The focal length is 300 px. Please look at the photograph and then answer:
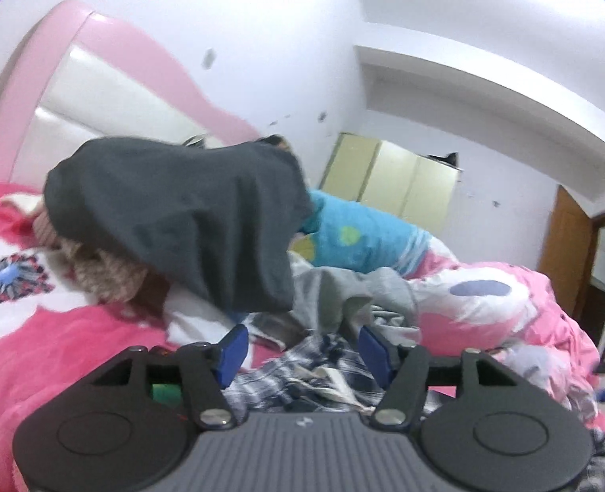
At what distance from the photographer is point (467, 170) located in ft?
7.84

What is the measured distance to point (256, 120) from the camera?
1.47 meters

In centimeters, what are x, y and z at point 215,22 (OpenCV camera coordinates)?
(-35.8, -94.3, 94.1)

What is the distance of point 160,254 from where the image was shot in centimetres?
26.9

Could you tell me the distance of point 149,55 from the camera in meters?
0.74

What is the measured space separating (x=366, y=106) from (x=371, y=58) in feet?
1.81

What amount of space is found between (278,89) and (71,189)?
1486 millimetres

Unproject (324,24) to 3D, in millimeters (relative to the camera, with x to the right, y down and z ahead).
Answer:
(153, -1522, 1613)

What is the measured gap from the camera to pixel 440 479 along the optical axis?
3.7 cm

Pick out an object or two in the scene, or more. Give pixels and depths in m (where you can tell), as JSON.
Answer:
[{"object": "pink patterned duvet", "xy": [499, 299], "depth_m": 0.587}, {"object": "blue quilt", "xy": [364, 240], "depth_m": 0.713}, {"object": "black-and-white plaid shirt", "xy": [316, 381]}, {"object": "pink fleece blanket", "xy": [43, 347]}, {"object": "dark grey garment", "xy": [189, 216], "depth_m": 0.294}, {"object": "light grey sweatshirt", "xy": [340, 292], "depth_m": 0.417}]

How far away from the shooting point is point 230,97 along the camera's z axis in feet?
4.06

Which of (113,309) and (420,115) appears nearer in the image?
(113,309)

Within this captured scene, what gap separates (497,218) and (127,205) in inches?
108.80

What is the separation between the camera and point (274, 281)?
348mm

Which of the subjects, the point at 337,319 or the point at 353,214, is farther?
the point at 353,214

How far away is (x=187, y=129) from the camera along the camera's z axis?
100.7cm

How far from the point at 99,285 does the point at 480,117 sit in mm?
3177

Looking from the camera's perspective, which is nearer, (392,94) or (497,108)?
(497,108)
